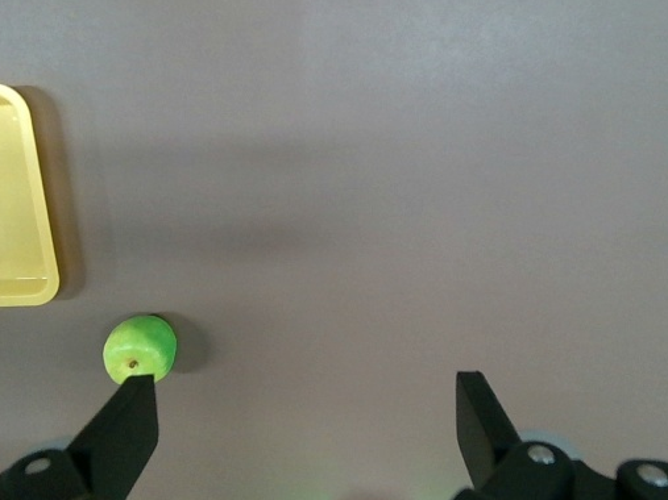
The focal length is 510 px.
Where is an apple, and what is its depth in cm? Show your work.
Location: (140, 348)
Edges: (104, 351), (177, 346)
Apparent size = √((177 - 104)² + (351 - 346)²) = 73 px
Real size ≈ 8.1 cm
Distance from the camera = focal length · real size / apparent size = 510 · 8.1 / 73 = 56.6 cm
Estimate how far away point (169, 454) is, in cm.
68.6
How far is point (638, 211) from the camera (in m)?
0.582
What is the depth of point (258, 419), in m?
0.667
